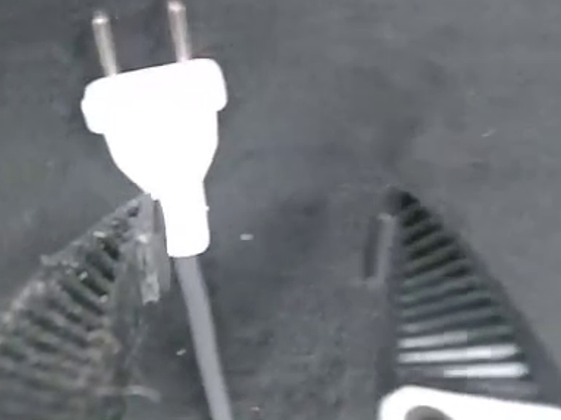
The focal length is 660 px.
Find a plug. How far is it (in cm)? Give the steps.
Position in the image: (153, 113)
Opposite edges: (85, 117), (217, 133)
Apparent span = sqrt((217 - 85)^2 + (133 - 117)^2) = 133 px
Physical span: about 2.4 cm
Depth = focal length * physical span / apparent span = 660 * 2.4 / 133 = 11.9 cm
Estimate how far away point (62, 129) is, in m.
0.13
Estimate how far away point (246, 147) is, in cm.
13.6
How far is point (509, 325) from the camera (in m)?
0.09
